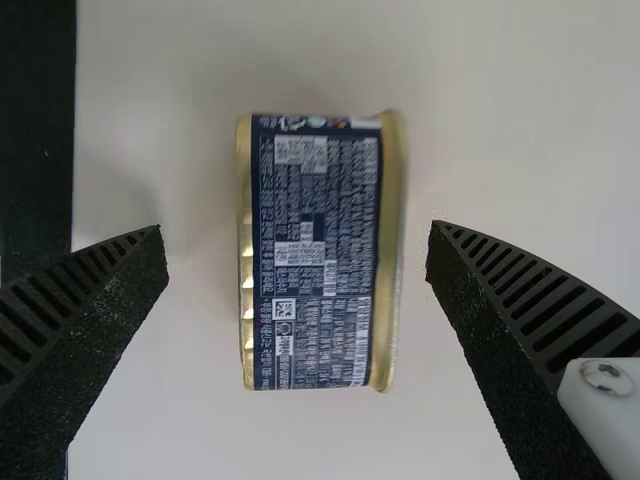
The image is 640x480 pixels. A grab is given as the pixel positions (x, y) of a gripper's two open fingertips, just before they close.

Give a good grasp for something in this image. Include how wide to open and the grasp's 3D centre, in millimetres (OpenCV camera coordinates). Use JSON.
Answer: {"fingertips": [[204, 303], [409, 188]], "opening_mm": 90, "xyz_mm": [-5, 2, 150]}

